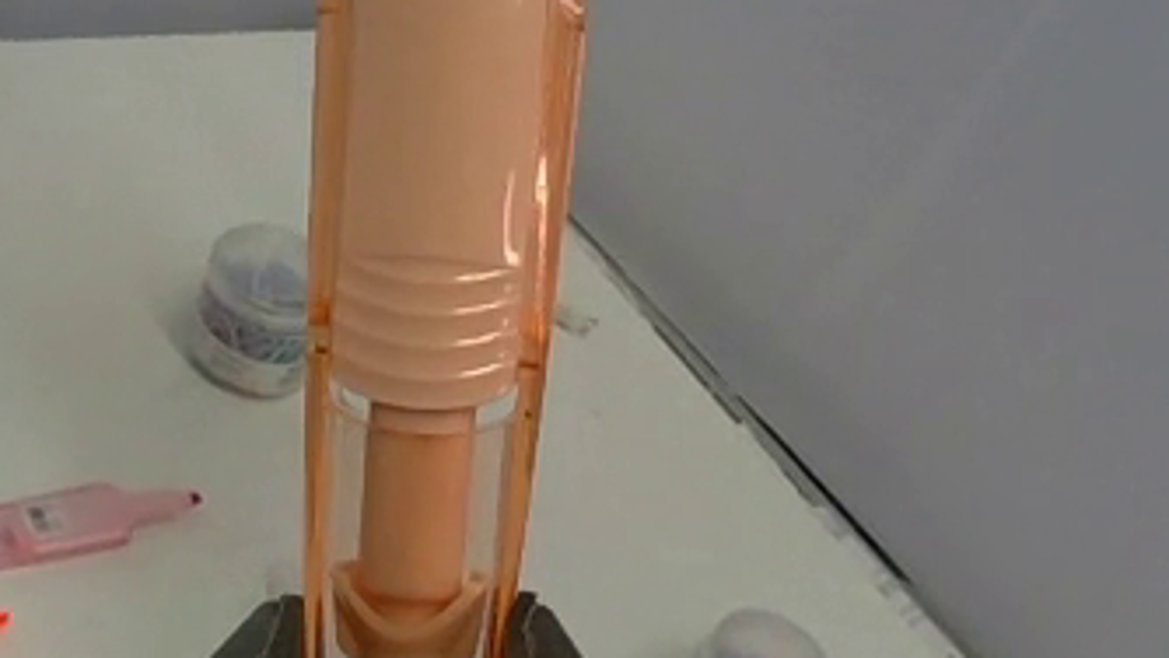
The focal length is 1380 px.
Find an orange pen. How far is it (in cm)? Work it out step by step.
Position in the image: (449, 43)
Endpoints: (308, 334), (546, 344)
Span in the image = √((546 - 308)² + (344 - 334)²) = 238 px
Real span ≈ 2.4 cm
Depth = focal length · real span / span in the image = 1380 · 2.4 / 238 = 13.9 cm
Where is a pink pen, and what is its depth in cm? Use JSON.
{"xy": [78, 519], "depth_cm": 52.6}
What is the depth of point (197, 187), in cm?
70.5
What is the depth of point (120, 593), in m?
0.523
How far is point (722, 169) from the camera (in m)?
0.759
